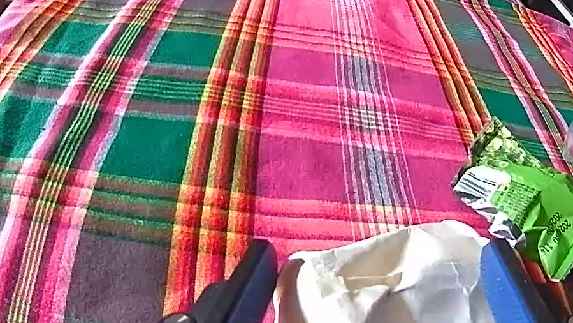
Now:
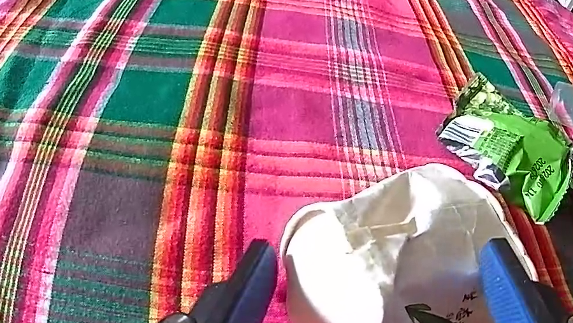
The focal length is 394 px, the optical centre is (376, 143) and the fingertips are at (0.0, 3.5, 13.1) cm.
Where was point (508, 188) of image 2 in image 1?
[524, 245]
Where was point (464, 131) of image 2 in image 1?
[480, 183]
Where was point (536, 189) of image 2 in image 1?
[552, 245]
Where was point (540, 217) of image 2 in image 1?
[555, 274]
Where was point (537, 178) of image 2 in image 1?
[554, 233]
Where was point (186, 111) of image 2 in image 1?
[190, 166]
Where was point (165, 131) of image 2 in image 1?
[168, 189]
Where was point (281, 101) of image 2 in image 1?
[289, 154]
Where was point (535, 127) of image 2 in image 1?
[553, 180]
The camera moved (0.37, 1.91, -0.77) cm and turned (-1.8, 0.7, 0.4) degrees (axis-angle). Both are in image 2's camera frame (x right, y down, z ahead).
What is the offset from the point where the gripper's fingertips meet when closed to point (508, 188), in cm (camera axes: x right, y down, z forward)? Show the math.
In image 1: (524, 245)
Lens distortion: too large to triangulate
Depth by eye ≈ 17.6 cm
Right of the camera ≈ 6.2 cm
Down from the camera ≈ 2.1 cm
From the fingertips = (right, down, depth) − fingertips = (6.2, 2.1, 17.6) − (0.0, 3.5, 13.1) = (6.2, -1.4, 4.5) cm
Would closing now pinch that exact spot? no
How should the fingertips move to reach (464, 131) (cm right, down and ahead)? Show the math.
In image 1: (480, 183)
Lens distortion: small
With the camera's turn undone = (480, 183) rotated by (1.8, -0.7, -0.4) degrees = (475, 170)
Shift in y = 170 − 131 = 39 px
Pixels from centre = 170 − 143 = 27 px
Depth = (focal length × move down − pixels from centre × move ahead) ÷ shift = (394 × 1.91 − 27 × (-0.77)) ÷ 39 = (752.54 − (-20.79)) ÷ 39 = 773.33 ÷ 39 = 19.8 cm
Right of the camera = (x − centre x) × depth ÷ focal length = (464 − 376) × 19.8 ÷ 394 = 4.4 cm
Down from the camera = (y − centre y) × depth ÷ focal length = (131 − 143) × 19.8 ÷ 394 = -0.6 cm
From the fingertips = (right, down, depth) − fingertips = (4.4, -0.6, 19.8) − (0.0, 3.5, 13.1) = (4.4, -4.1, 6.7) cm
Would closing now pinch that exact spot? no
